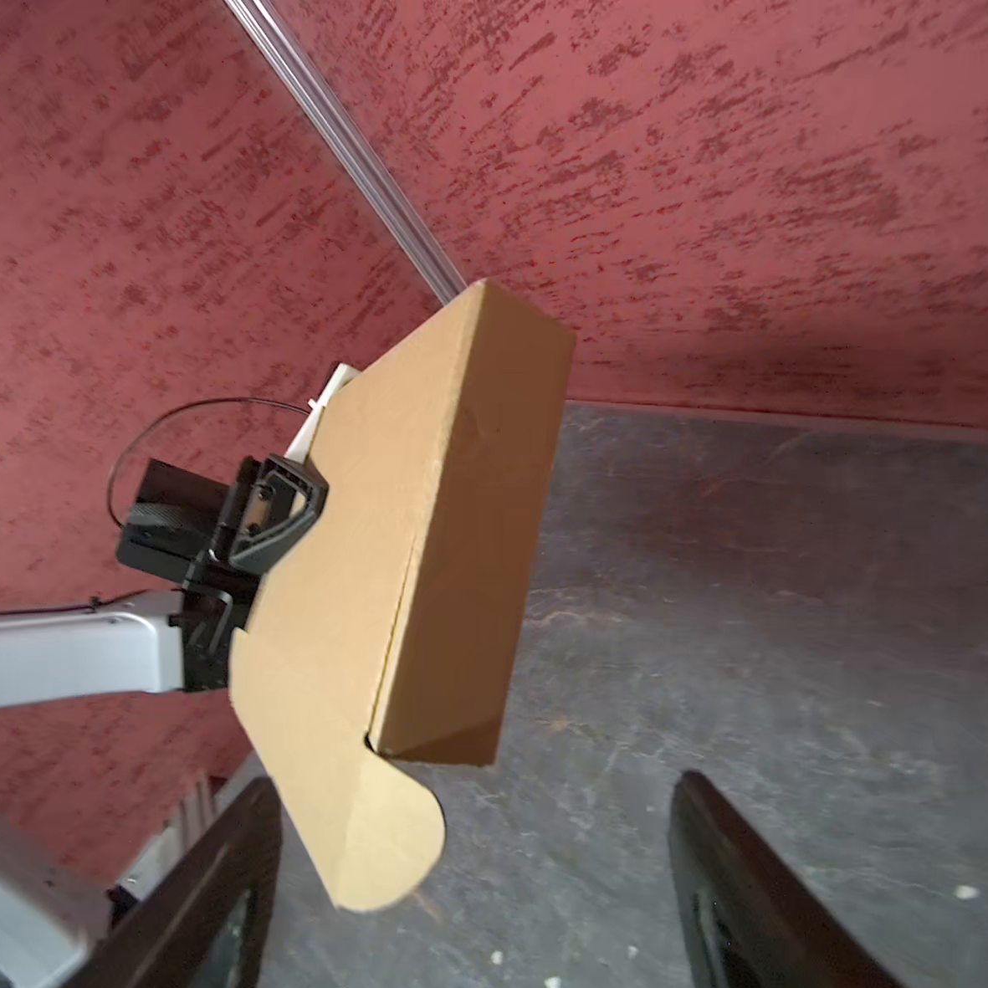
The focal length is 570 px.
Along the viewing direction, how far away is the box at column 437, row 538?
~174 millimetres
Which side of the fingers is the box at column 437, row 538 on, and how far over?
left: 7 millimetres
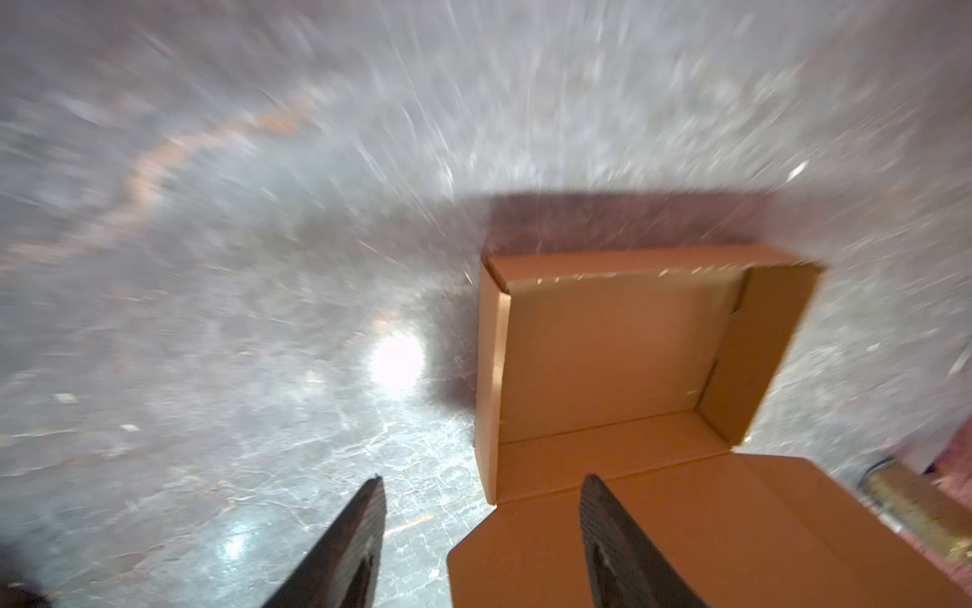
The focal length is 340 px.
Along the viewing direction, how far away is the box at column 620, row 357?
~249 millimetres
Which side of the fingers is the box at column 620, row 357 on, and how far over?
right: 103 millimetres
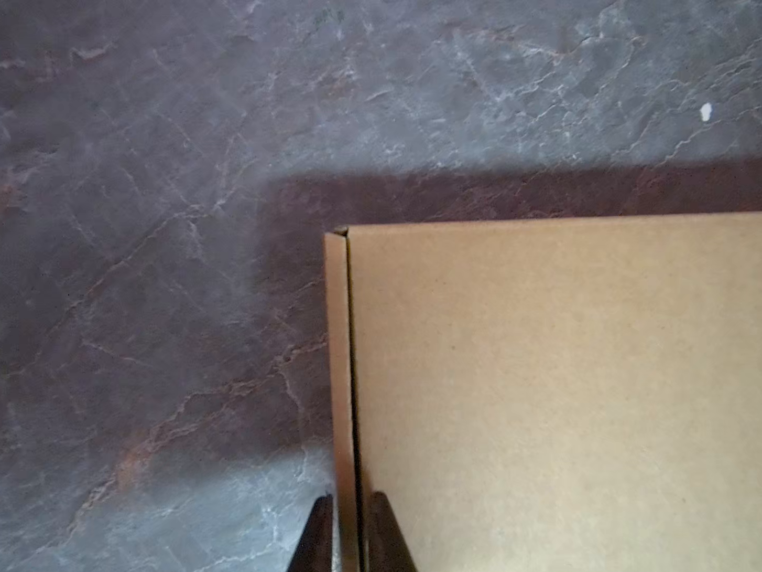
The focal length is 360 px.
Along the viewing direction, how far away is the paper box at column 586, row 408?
~106 millimetres
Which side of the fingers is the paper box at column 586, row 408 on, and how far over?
right: 72 millimetres
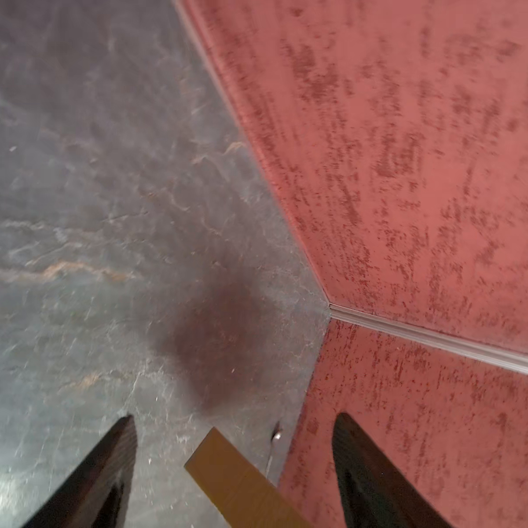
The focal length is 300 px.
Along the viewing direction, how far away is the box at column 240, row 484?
~248 millimetres
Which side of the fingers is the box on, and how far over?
right: 7 millimetres
